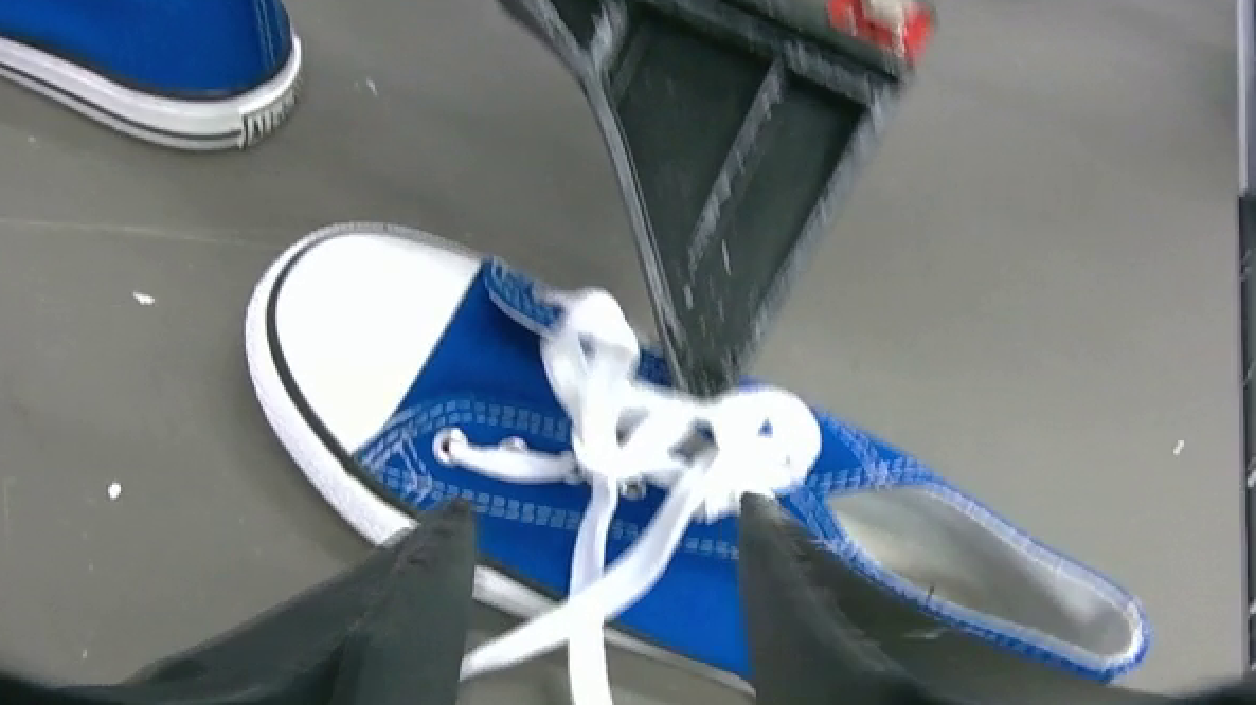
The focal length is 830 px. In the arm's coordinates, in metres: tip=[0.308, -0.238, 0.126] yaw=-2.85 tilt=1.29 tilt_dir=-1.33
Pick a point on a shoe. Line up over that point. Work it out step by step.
Shoe: at (147, 22)
Going straight down, the gripper lands at: (551, 602)
Offset right in the picture ~ -0.127 m
Offset up in the picture ~ 0.154 m
Picture right, in the arm's axes = (cos(yaw), sin(yaw)) = (cos(-2.85), sin(-2.85)) = (-0.958, -0.287)
Picture up, in the arm's axes = (-sin(yaw), cos(yaw)) = (0.287, -0.958)
Move = offset right * picture right + offset up * picture up = -0.127 * (-0.958, -0.287) + 0.154 * (0.287, -0.958) = (0.166, -0.111) m
New position = tip + move = (0.308, -0.238) + (0.166, -0.111) = (0.474, -0.349) m
Distance to move = sqrt(0.166**2 + (-0.111)**2) = 0.200 m
Lined up before the move (within 0.02 m)? 0.200 >= 0.02, so no
